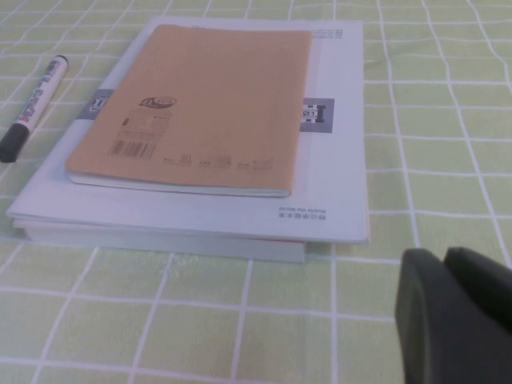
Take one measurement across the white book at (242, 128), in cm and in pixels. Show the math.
Real span ≈ 20.3 cm
Edge pixels: (72, 123), (363, 132)
Span in pixels = sqrt((363 - 72)^2 + (132 - 123)^2) = 291 px
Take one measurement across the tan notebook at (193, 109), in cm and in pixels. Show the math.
Real span ≈ 13.9 cm
Edge pixels: (105, 105), (301, 114)
Span in pixels = sqrt((301 - 105)^2 + (114 - 105)^2) = 196 px
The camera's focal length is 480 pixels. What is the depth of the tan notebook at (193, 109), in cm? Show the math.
Depth = focal length * real span / span in pixels = 480 * 13.9 / 196 = 34.0 cm
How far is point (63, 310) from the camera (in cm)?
25.7
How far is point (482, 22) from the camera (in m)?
0.469
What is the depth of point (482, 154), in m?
0.327
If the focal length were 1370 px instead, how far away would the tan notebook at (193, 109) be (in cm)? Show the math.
Depth = focal length * real span / span in pixels = 1370 * 13.9 / 196 = 97.2 cm
